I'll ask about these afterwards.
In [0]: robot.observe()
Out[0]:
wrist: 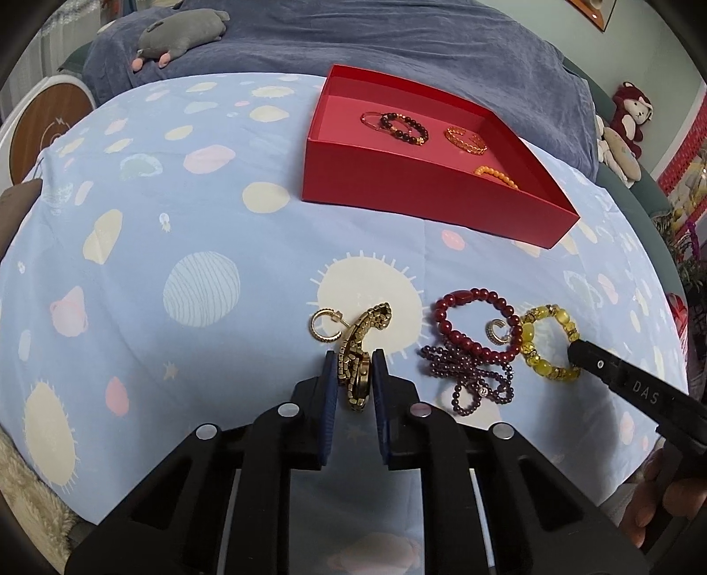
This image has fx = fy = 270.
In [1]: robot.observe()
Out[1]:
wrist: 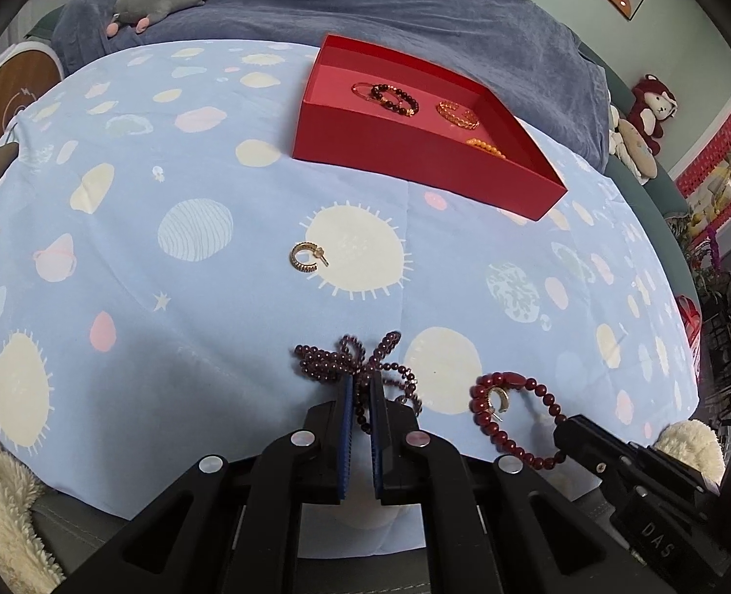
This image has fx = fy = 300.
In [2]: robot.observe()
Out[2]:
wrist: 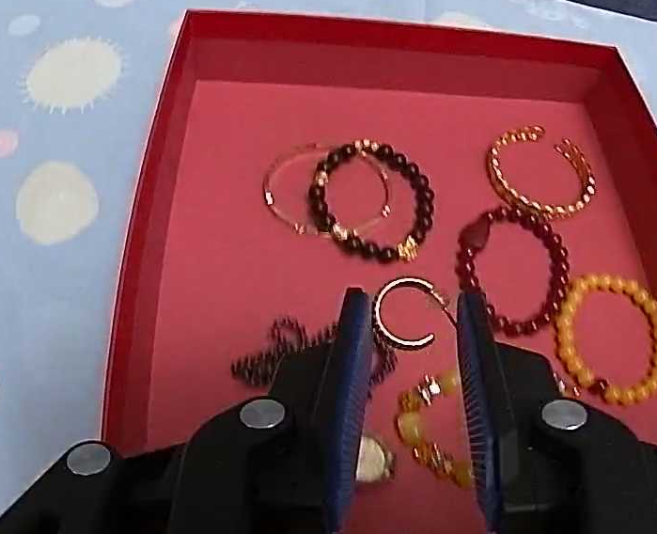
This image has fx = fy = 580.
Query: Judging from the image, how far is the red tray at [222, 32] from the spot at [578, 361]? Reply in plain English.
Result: Roughly 23.5cm.
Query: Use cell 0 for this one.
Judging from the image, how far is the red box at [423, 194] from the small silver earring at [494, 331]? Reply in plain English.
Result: approx 10.3cm
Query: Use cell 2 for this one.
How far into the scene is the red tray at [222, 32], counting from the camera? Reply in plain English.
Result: Roughly 27.7cm.
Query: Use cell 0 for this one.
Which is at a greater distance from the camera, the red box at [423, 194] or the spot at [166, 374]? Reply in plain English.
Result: It's the red box at [423, 194].
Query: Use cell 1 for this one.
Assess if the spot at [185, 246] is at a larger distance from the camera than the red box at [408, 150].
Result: no
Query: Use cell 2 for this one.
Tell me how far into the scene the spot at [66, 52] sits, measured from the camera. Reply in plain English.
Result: Estimated at 31.7cm.
